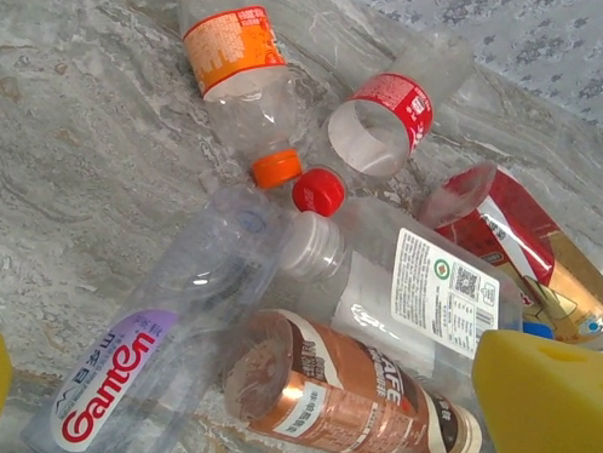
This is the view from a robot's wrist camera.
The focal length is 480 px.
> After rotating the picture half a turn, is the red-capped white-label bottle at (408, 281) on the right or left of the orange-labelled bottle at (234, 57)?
left
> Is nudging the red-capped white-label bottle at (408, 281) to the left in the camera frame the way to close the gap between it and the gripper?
yes
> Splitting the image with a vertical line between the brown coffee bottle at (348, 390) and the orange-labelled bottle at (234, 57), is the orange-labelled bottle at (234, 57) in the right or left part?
left
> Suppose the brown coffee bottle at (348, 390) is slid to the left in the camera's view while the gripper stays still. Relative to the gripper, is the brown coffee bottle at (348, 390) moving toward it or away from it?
toward it
